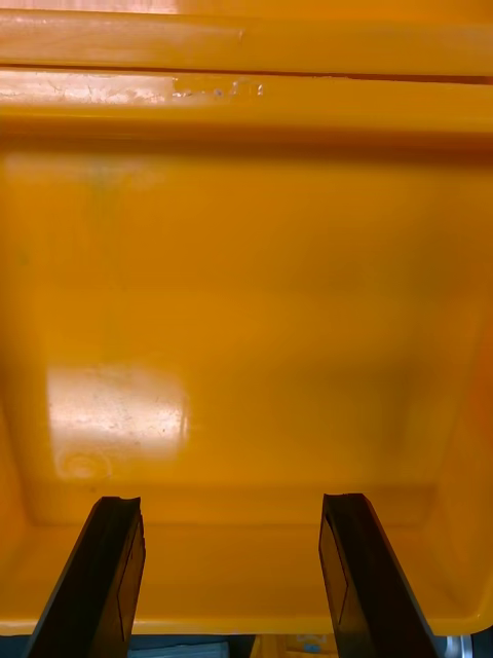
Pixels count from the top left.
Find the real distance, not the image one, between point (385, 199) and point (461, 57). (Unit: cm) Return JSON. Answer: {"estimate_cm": 8}
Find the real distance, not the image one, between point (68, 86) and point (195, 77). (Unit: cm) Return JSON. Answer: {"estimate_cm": 4}
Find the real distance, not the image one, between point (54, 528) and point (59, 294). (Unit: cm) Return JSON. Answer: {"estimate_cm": 18}
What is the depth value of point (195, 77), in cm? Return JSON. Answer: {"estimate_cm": 14}
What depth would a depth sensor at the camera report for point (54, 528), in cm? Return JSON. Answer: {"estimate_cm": 30}
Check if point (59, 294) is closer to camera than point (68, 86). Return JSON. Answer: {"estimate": false}
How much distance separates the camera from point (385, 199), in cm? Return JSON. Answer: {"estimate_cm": 21}
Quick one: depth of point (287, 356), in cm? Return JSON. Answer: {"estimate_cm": 25}
